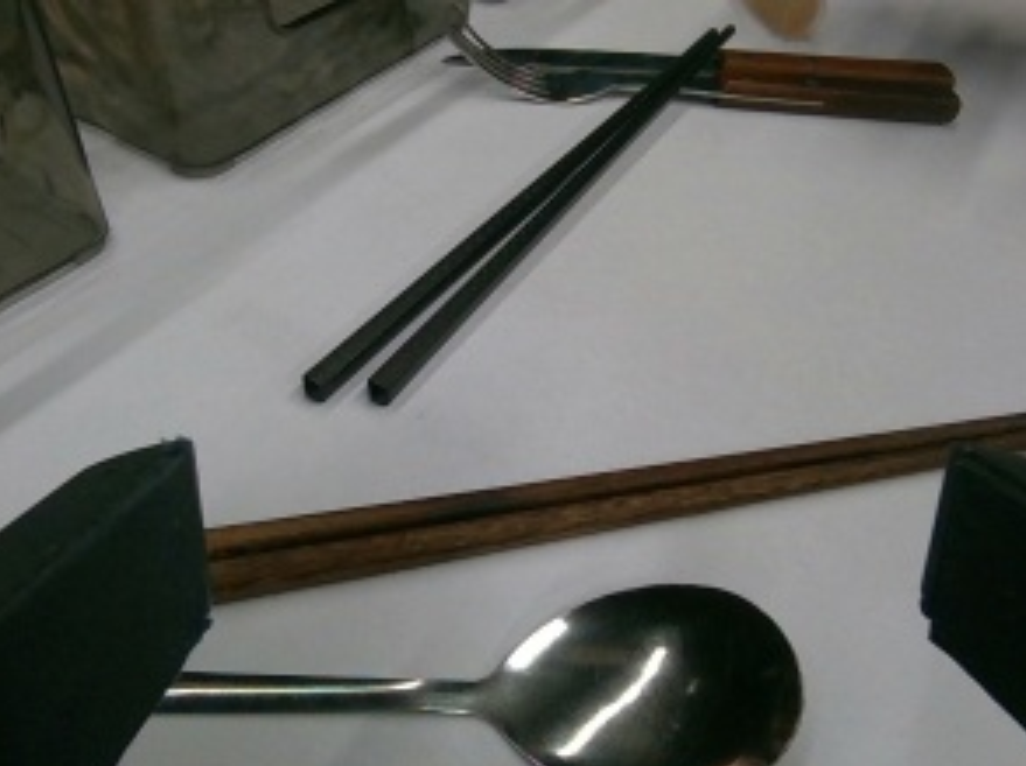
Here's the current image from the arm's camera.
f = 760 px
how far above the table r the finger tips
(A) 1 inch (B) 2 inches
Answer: B
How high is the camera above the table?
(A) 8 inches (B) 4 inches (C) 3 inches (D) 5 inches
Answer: D
